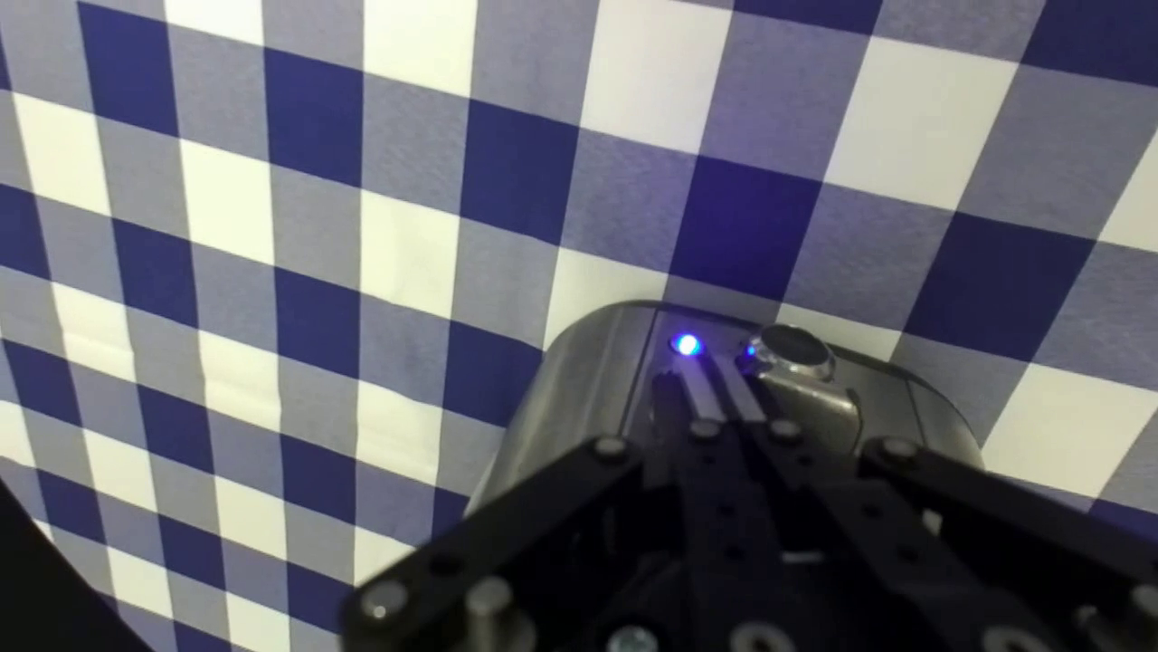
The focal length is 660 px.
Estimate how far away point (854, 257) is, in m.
0.22
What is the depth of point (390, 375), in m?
0.29
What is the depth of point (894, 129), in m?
0.20
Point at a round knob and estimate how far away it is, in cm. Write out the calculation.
Pixel: (790, 349)
Edge pixels: (753, 336), (834, 363)
Apparent size = √((834 − 753)² + (363 − 336)²) = 85 px
Physical size ≈ 2.3 cm
Depth = focal length × physical size ÷ apparent size = 660 × 2.3 ÷ 85 = 17.9 cm
